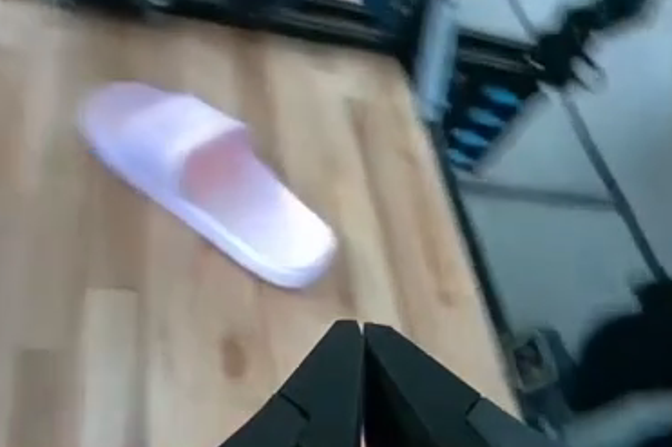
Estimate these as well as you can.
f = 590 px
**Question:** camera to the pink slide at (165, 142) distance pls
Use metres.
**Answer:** Its depth is about 0.492 metres.

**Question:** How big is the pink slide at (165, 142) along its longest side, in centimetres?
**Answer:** It's about 26.0 centimetres long.

